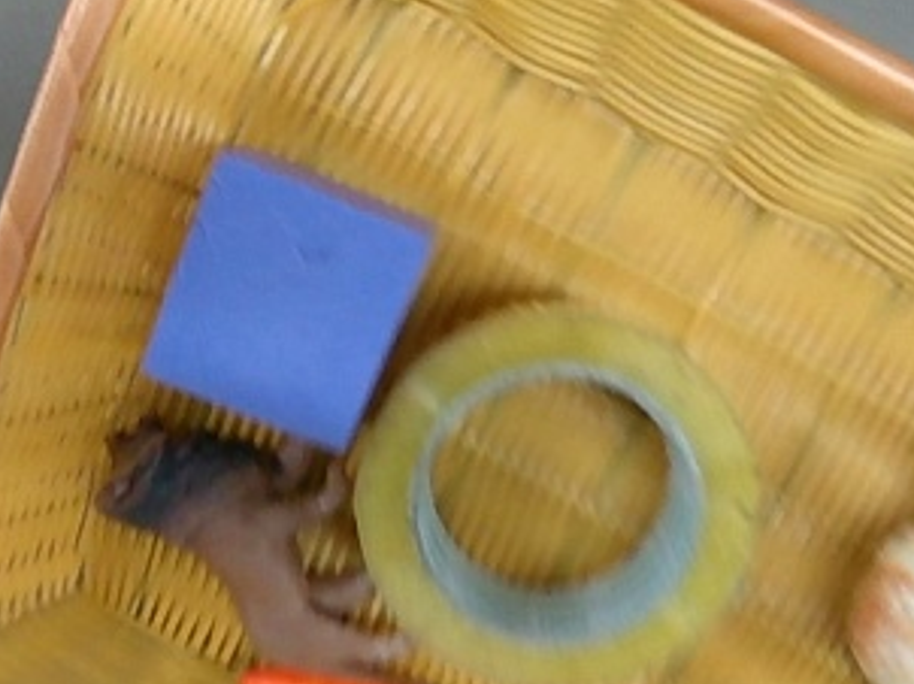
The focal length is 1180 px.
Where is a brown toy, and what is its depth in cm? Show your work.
Location: (213, 497)
Edges: (147, 419), (398, 655)
Apparent size = sqrt((398 - 147)^2 + (655 - 419)^2) = 345 px
Physical size: about 10.8 cm
Depth = focal length * physical size / apparent size = 1180 * 10.8 / 345 = 36.9 cm
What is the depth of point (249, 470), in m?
0.354
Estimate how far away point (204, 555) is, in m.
0.364
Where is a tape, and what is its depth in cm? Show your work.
Location: (597, 634)
Edges: (355, 494), (755, 494)
Apparent size = 755 - 355 = 400 px
Physical size: about 11.2 cm
Depth = focal length * physical size / apparent size = 1180 * 11.2 / 400 = 33.0 cm
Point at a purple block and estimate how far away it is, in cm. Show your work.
Location: (295, 279)
Edges: (240, 414), (331, 186)
Apparent size = sqrt((331 - 240)^2 + (414 - 186)^2) = 245 px
Physical size: about 6.3 cm
Depth = focal length * physical size / apparent size = 1180 * 6.3 / 245 = 30.3 cm
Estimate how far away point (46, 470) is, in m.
0.357
